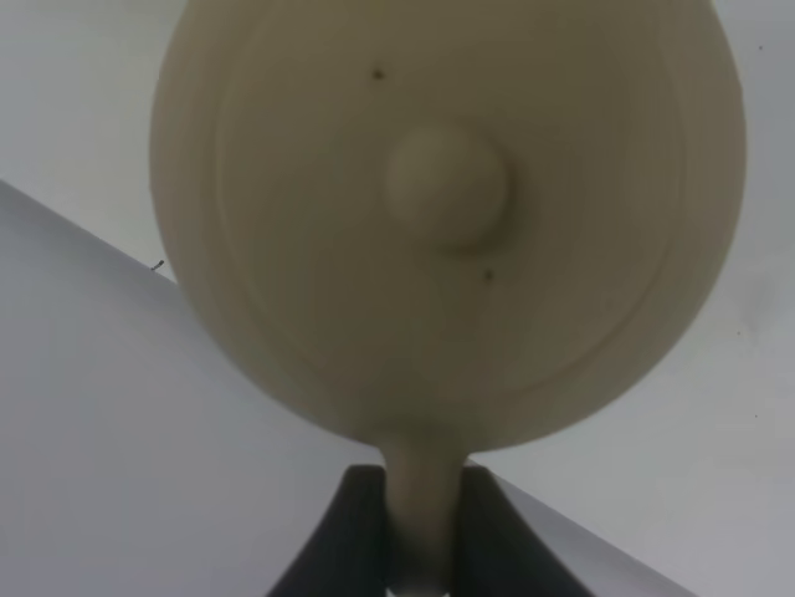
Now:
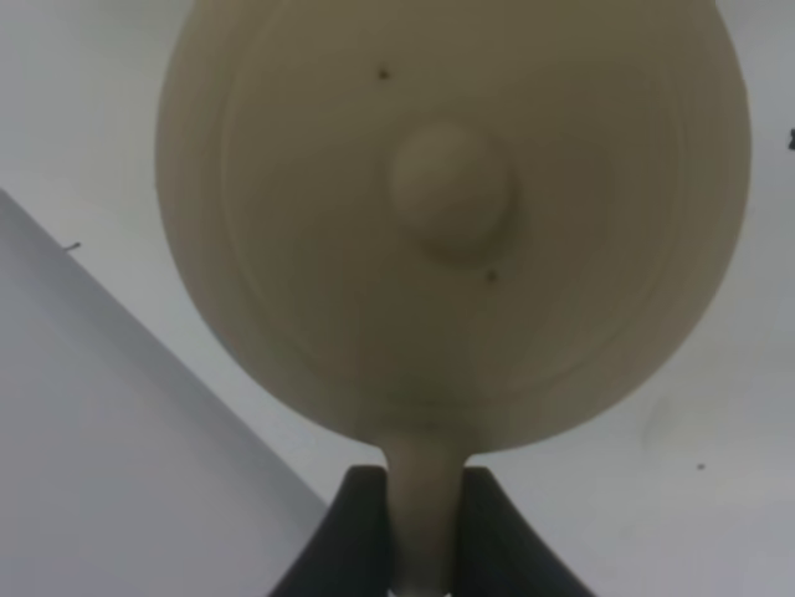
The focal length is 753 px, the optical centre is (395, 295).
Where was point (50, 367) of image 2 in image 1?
[168, 376]
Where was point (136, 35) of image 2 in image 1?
[153, 55]
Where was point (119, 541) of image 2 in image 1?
[269, 518]
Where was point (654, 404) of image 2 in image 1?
[752, 291]
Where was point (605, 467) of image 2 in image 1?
[716, 363]
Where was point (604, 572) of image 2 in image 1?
[742, 466]
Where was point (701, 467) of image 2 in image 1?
out of view
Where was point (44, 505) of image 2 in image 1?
[195, 499]
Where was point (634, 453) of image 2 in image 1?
[743, 343]
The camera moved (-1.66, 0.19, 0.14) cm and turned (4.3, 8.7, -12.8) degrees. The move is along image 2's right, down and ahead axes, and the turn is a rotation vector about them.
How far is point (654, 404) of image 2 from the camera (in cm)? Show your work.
In image 1: (752, 291)
Lens distortion: small
Corrected for the turn = (752, 291) rotated by (-4.3, -8.7, 12.8) degrees = (609, 409)
Shift in x = 609 - 654 = -45 px
Pixels from centre = 609 - 395 = 214 px
Depth = (focal length * move right - pixels from centre * move ahead) / shift = (753 * (-1.66) - 214 * 0.14) / (-45) = (-1249.98 - 29.96) / (-45) = -1279.94 / (-45) = 28.4 cm
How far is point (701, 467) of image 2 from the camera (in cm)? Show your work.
In image 1: out of view, so can't triangulate
Depth ~ 29.4 cm
